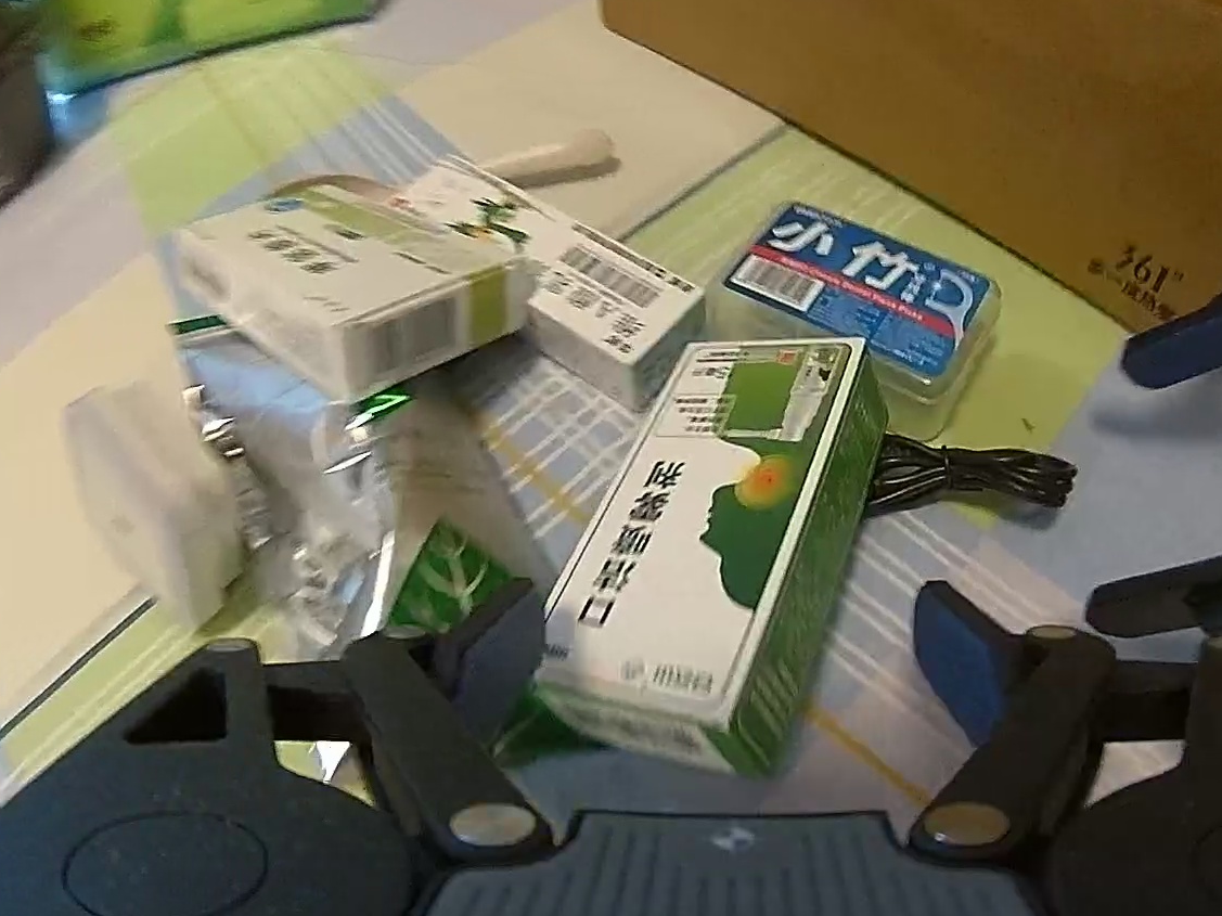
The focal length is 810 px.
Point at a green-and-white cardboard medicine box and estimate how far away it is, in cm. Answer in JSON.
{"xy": [690, 609], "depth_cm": 16.5}
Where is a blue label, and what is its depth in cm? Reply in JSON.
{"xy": [822, 267], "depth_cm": 25.3}
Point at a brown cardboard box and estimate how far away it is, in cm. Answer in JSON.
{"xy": [1057, 27], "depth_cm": 22.1}
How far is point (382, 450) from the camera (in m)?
0.198
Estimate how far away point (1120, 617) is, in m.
0.162
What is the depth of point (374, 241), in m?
0.240
